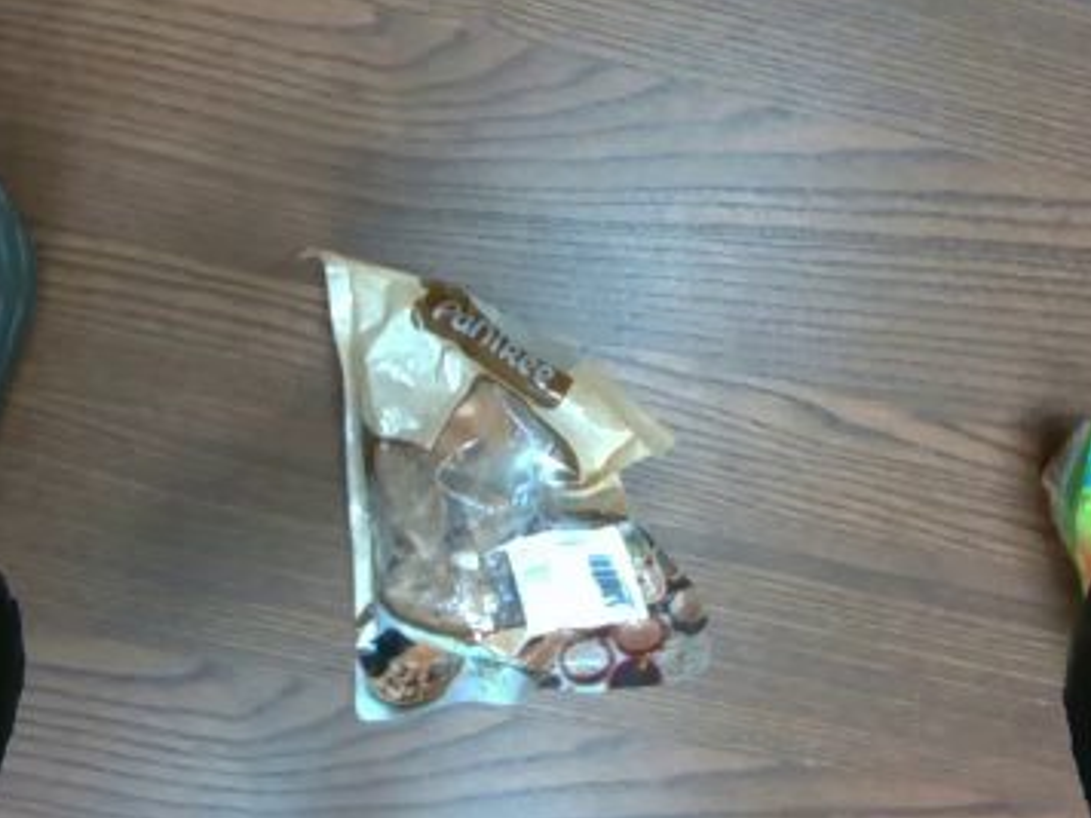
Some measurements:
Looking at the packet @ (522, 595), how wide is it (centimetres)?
12.0 centimetres, roughly.

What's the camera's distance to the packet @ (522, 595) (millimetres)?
The camera is 392 millimetres from the packet @ (522, 595).

